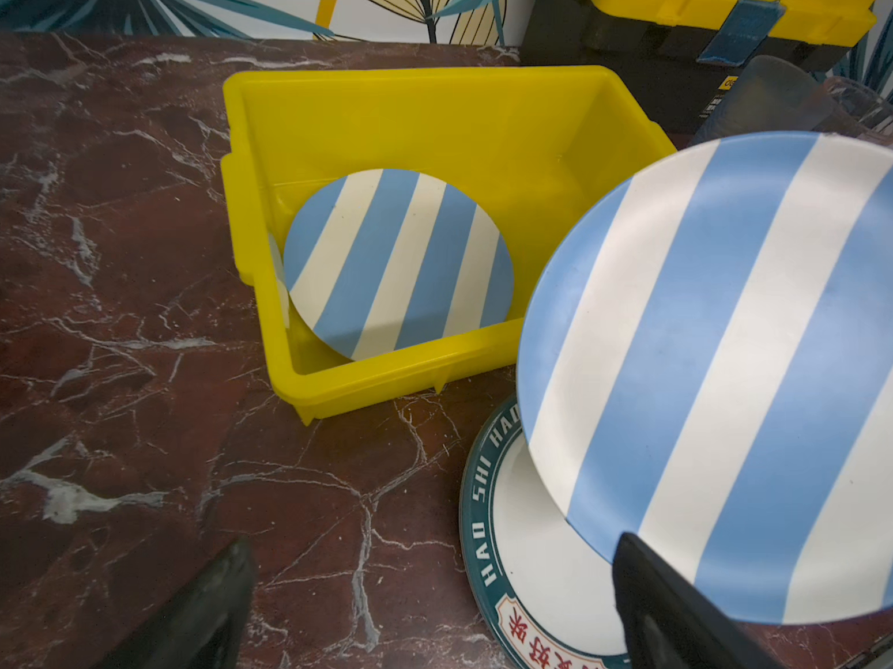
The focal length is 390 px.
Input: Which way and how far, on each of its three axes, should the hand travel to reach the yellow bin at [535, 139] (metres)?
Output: Right by 0.119 meters, up by 0.073 meters and forward by 0.410 meters
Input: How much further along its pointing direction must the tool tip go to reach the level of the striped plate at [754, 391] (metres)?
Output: Roughly 0.082 meters
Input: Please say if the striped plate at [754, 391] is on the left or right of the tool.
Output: Right
